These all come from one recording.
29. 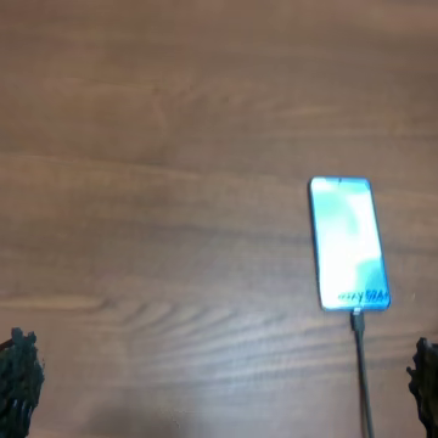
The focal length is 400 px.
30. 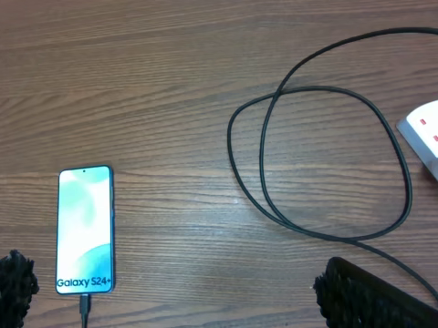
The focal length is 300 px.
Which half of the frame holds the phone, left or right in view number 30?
left
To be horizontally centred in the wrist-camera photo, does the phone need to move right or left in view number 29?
left
